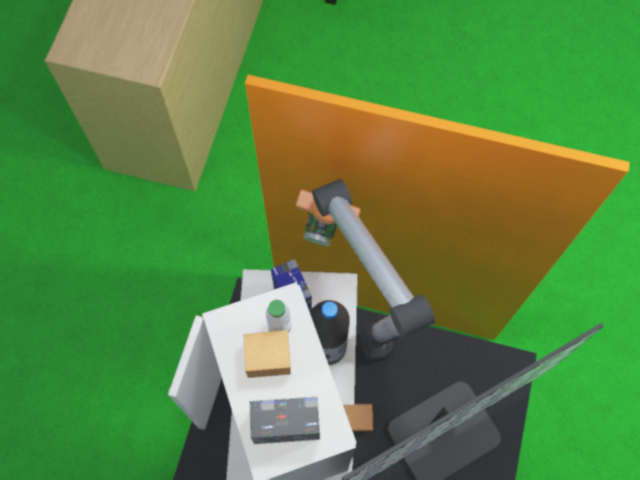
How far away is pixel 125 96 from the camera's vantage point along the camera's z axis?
237.6 cm

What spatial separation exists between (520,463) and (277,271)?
1.225 m

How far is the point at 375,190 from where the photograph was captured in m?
1.904

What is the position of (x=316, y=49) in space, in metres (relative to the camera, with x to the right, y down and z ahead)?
(-0.014, -0.738, 3.139)

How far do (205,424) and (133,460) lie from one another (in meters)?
0.851

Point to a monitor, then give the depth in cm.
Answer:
(463, 436), 183.3 cm

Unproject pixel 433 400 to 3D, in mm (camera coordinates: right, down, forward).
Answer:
(261, 369, 1863)

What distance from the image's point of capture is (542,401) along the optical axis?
103.87 inches

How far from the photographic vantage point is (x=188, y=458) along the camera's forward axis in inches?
71.84

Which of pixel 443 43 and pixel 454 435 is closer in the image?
pixel 454 435

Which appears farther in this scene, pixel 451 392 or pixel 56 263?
pixel 56 263

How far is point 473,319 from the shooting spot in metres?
2.578

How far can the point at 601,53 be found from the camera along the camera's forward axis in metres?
3.133

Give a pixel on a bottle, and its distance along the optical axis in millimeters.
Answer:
(278, 316), 1406 millimeters

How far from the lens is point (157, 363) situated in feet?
8.805

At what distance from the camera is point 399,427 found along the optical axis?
1841mm

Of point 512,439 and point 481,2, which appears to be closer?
point 512,439

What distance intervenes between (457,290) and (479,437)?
62.0cm

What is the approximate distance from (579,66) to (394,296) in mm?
2026
